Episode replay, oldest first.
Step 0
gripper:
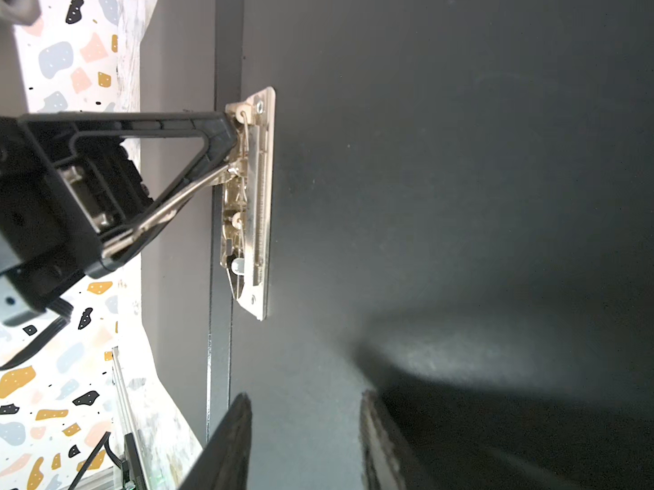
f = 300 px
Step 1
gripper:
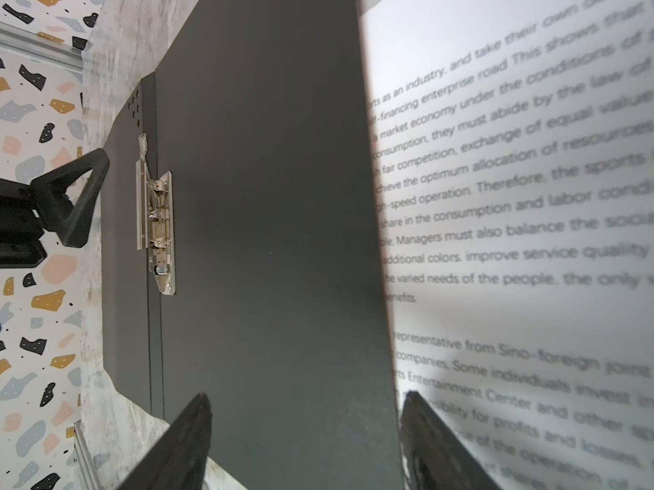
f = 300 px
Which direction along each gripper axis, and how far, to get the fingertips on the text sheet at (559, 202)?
Right by 6.6 centimetres, then up by 6.0 centimetres, then forward by 1.0 centimetres

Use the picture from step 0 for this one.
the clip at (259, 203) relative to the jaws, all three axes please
Left by 2.1 centimetres, then up by 3.6 centimetres, then forward by 7.3 centimetres

